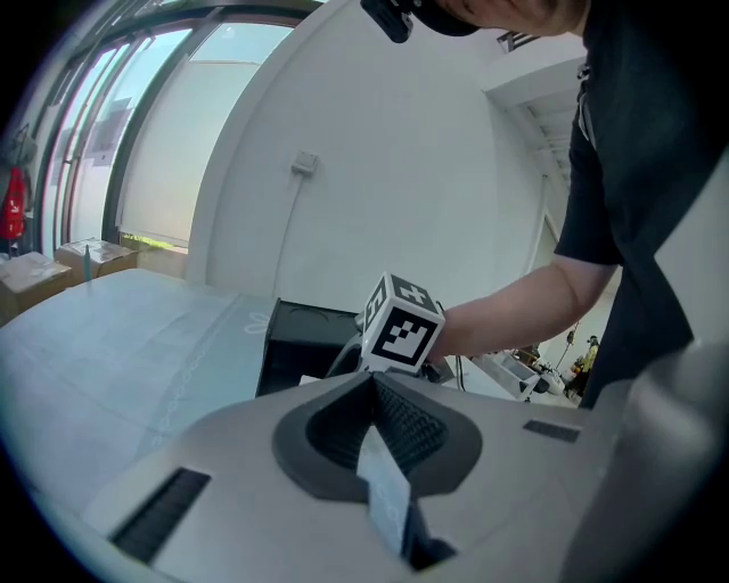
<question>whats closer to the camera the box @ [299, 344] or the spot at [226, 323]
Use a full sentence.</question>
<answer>Comparing the box @ [299, 344] and the spot at [226, 323], the smaller distance from the camera belongs to the box @ [299, 344].</answer>
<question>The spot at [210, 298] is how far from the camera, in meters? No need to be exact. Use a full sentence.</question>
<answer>The spot at [210, 298] has a depth from the camera of 0.40 m.</answer>
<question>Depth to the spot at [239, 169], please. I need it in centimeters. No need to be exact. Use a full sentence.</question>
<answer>The spot at [239, 169] appears at a camera distance of 49 cm.</answer>
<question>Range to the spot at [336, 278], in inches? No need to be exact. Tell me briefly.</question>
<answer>The depth of the spot at [336, 278] is 30 in.</answer>
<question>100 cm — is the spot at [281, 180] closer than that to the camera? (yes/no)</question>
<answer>Yes</answer>
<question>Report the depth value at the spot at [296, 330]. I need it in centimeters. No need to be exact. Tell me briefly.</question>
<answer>The spot at [296, 330] is at a depth of 29 cm.</answer>
